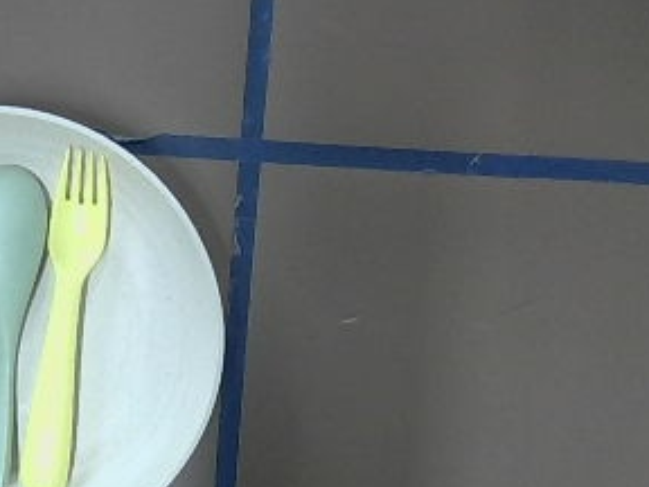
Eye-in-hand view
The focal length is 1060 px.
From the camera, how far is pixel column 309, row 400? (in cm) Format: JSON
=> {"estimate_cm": 48.5}
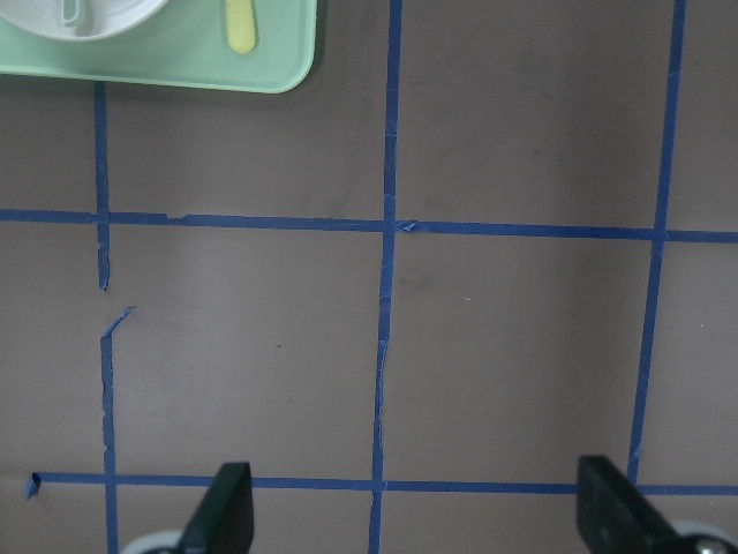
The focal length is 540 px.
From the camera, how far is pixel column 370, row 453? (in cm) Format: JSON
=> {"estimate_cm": 49.2}
